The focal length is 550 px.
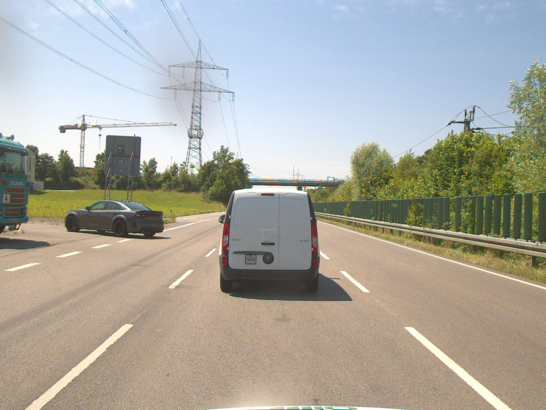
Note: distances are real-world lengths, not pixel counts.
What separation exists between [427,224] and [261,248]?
16.2 metres

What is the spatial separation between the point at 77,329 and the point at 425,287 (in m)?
6.42

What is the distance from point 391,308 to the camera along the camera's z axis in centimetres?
815

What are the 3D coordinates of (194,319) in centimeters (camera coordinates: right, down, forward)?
(-102, 142, 721)

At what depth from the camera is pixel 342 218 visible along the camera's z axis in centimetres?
4716

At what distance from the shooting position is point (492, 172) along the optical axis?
22.8 m

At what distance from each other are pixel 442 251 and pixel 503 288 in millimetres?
8856

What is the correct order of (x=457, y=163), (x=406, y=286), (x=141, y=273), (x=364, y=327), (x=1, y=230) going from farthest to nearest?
(x=457, y=163), (x=1, y=230), (x=141, y=273), (x=406, y=286), (x=364, y=327)

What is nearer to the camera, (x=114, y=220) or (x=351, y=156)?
(x=114, y=220)

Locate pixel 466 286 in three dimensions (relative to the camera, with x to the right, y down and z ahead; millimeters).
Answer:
(3779, 1521, 10709)

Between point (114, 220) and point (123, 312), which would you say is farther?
point (114, 220)

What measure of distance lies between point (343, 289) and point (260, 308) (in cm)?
252

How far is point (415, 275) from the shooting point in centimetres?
1221

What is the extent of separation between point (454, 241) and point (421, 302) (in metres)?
11.9

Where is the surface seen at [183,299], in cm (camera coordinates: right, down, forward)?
(-143, 143, 884)

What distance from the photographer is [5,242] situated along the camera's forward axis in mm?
18768

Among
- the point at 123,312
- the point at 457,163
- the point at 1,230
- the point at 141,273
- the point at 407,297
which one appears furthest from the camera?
the point at 457,163

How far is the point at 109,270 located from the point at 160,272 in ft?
3.91

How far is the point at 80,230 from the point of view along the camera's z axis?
24.9 meters

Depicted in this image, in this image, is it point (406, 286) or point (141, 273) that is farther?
point (141, 273)

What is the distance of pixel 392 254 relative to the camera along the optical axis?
17846 mm

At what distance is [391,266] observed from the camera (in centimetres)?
1408

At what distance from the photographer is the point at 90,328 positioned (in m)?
6.72
